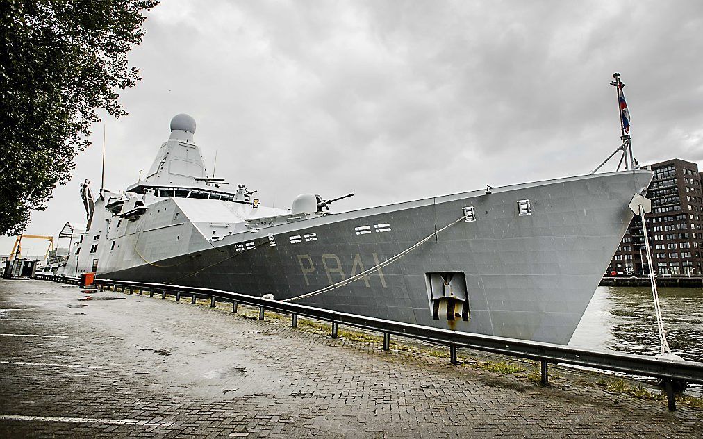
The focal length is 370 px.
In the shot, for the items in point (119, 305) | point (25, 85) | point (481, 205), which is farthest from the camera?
point (119, 305)

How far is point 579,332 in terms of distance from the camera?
17.4 metres

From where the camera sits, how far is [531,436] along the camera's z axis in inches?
129

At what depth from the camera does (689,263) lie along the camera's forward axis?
206 feet

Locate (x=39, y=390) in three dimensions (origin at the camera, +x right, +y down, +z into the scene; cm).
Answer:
(-347, 191, 416)

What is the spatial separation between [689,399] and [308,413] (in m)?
4.49

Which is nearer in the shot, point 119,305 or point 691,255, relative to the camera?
point 119,305

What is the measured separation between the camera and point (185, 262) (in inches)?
581

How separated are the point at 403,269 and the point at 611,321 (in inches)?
731

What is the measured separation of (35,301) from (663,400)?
17.9m

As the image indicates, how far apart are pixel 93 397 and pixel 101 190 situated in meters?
27.0

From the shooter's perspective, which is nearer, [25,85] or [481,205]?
[25,85]

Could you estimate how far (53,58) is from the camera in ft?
17.6

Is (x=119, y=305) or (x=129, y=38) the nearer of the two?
(x=129, y=38)

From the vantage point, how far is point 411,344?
821cm

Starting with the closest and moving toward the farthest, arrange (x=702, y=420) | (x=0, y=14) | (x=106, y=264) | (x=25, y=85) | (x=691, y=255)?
(x=702, y=420) → (x=0, y=14) → (x=25, y=85) → (x=106, y=264) → (x=691, y=255)

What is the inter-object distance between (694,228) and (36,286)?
88.2 metres

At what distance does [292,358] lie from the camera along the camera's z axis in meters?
6.04

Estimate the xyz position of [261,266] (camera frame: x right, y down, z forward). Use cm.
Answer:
(-286, 149, 1186)

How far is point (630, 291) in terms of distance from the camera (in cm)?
4641

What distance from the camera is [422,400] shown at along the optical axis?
418cm

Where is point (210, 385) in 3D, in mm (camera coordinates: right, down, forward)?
(-1750, 2051, 4621)

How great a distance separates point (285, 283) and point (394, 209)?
14.7 ft
